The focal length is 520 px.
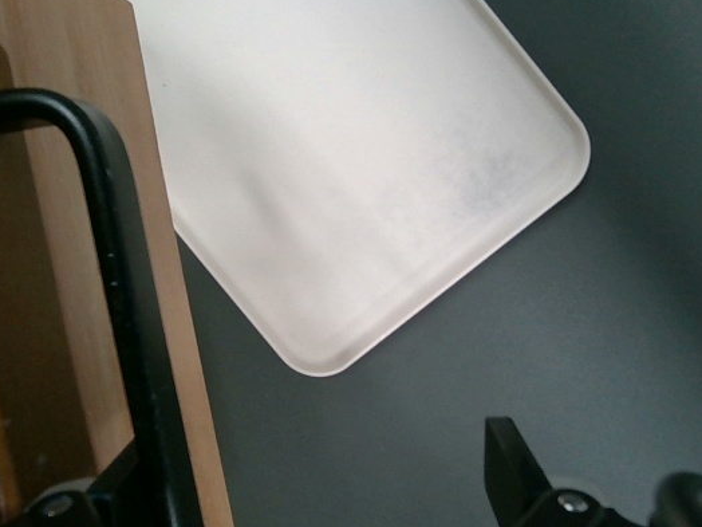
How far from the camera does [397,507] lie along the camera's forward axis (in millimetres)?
403

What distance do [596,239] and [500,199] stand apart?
0.073 metres

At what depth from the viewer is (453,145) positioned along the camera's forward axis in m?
0.360

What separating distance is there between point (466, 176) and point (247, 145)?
0.160 m

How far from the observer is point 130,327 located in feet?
0.371

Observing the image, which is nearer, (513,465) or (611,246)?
(513,465)

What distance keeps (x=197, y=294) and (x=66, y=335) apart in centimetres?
25.5

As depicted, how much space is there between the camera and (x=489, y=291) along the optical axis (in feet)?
1.218

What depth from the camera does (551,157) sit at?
1.159ft

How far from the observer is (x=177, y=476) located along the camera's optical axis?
0.390 ft

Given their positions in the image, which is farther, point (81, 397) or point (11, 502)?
point (81, 397)

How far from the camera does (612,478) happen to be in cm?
38.1

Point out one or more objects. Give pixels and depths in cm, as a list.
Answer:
- cream tray [354,156]: 36.8 cm

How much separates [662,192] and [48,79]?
0.363 metres

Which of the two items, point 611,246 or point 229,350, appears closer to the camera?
point 611,246

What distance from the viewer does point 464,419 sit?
38.7 centimetres

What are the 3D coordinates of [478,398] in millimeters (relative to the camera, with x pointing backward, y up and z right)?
(-384, -100, 95)

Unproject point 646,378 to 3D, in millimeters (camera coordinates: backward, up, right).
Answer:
(-368, -83, 213)
